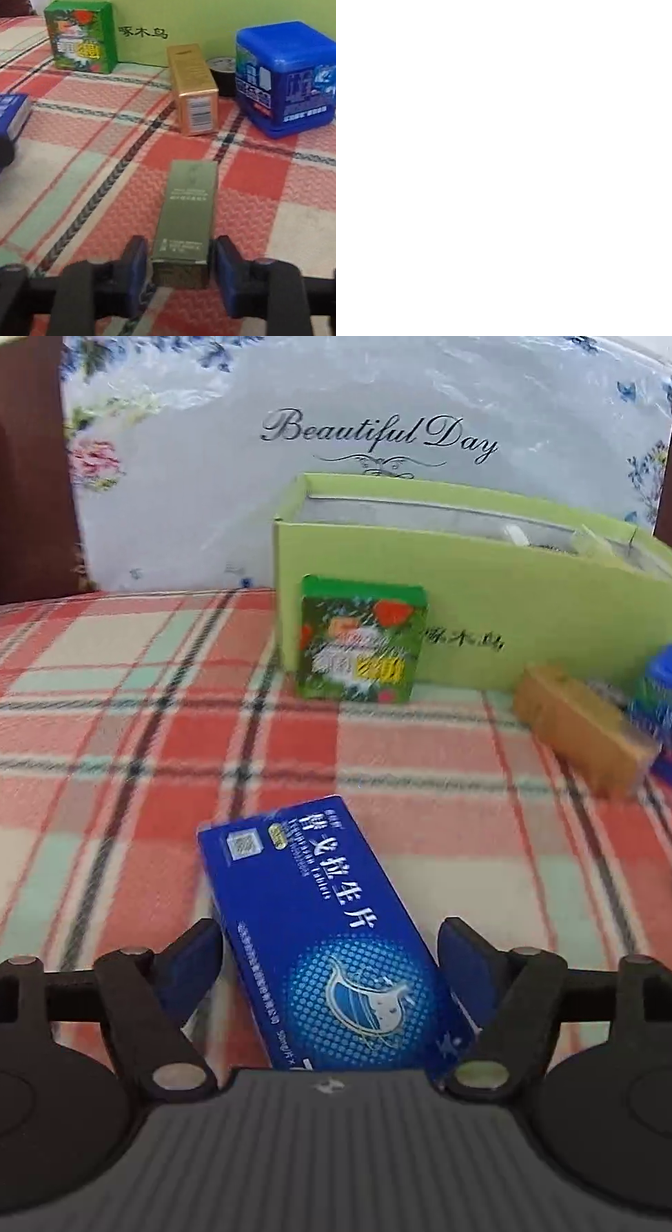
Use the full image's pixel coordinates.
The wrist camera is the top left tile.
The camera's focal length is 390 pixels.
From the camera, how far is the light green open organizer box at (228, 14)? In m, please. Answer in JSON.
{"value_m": 0.270}
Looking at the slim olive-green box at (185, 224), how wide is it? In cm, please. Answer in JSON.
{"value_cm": 2.3}
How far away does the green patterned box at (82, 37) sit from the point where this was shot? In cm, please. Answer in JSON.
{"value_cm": 31.3}
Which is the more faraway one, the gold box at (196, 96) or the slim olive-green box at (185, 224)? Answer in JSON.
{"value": "gold box"}
